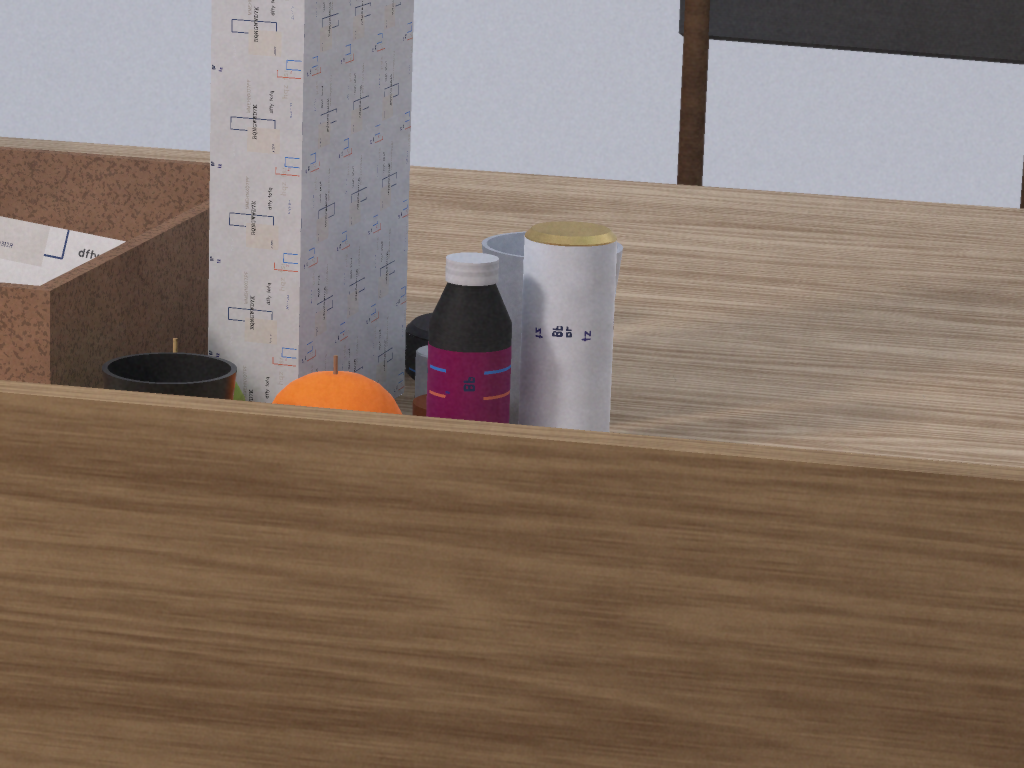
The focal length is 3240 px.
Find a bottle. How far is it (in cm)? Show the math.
Position in the image: (470, 344)
Opposite edges: (429, 336), (511, 338)
Size in pixels = √((511 - 429)² + (338 - 336)²) = 82 px
Physical size ≈ 4.6 cm
Depth = focal length × physical size / size in pixels = 3240 × 4.6 / 82 = 181.8 cm
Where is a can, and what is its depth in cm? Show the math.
Position in the image: (567, 326)
Opposite edges: (522, 324), (613, 327)
Size in pixels = √((613 - 522)² + (327 - 324)²) = 91 px
Physical size ≈ 5.2 cm
Depth = focal length × physical size / size in pixels = 3240 × 5.2 / 91 = 185.1 cm
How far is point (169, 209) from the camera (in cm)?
210.8
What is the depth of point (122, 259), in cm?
181.7
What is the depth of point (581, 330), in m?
1.84
